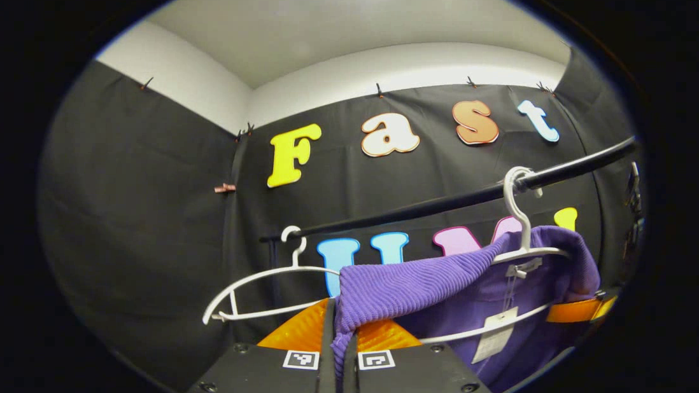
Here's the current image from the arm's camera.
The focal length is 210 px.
Pixel 346,195 sits 77 centimeters from the camera.
Pixel 415,179 sits 70 centimeters from the camera.
Pixel 382,255 sits 65 centimeters from the camera.
Pixel 456,120 sits 72 centimeters from the camera.
